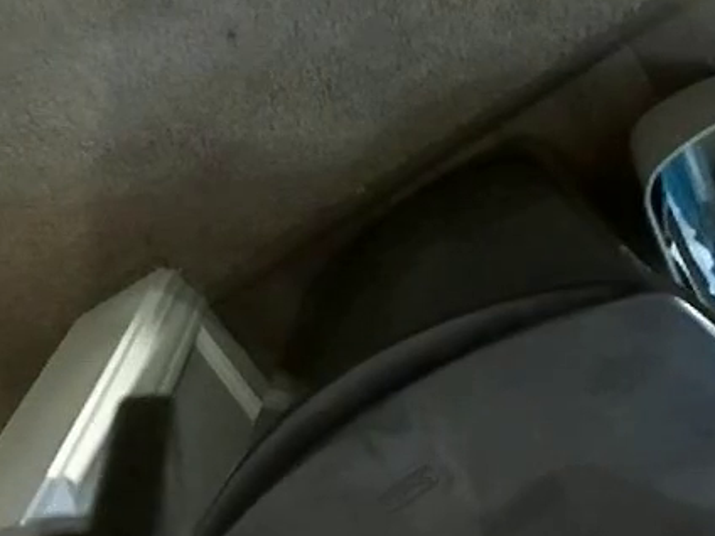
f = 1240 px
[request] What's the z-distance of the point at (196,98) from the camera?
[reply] Maybe 99.9 centimeters.
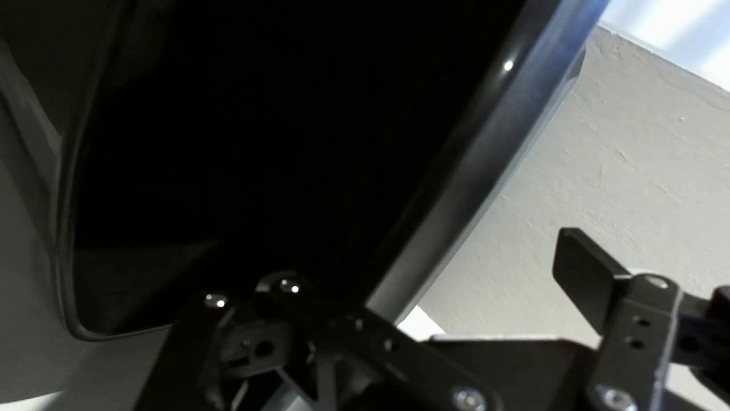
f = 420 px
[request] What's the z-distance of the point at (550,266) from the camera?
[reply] Maybe 64.7 centimeters.
